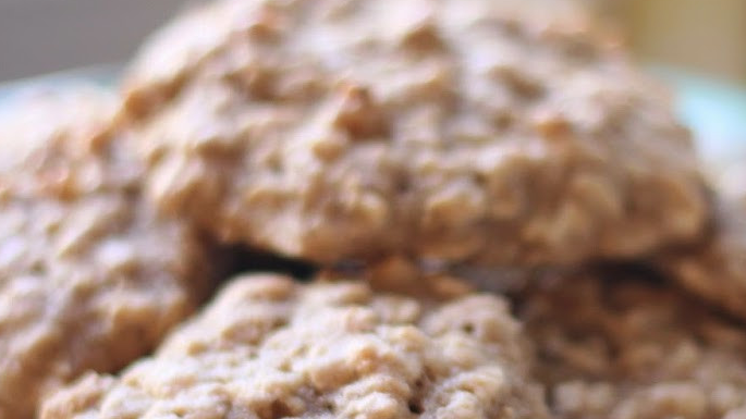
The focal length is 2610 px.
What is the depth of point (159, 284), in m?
0.331
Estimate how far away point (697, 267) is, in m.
0.334
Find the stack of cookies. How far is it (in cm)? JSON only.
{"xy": [359, 354], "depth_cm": 30.6}
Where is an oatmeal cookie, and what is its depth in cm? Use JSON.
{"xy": [407, 123], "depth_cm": 33.5}
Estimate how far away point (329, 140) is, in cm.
32.8
